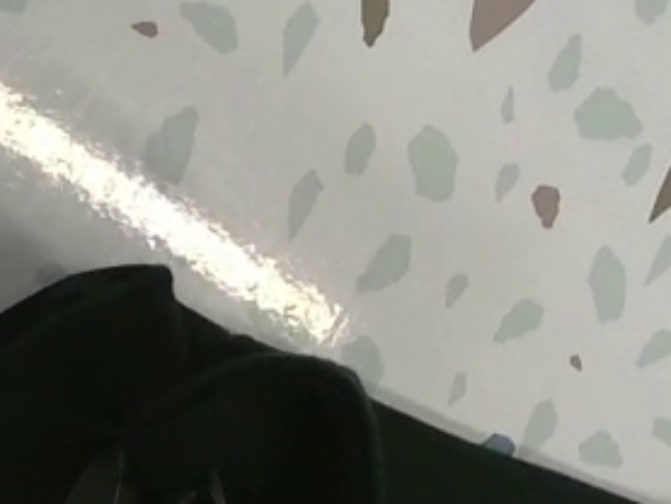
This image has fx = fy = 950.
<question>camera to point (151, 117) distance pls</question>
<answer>About 0.187 m</answer>
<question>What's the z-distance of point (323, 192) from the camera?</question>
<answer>About 0.210 m</answer>
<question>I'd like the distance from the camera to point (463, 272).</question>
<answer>About 0.232 m</answer>
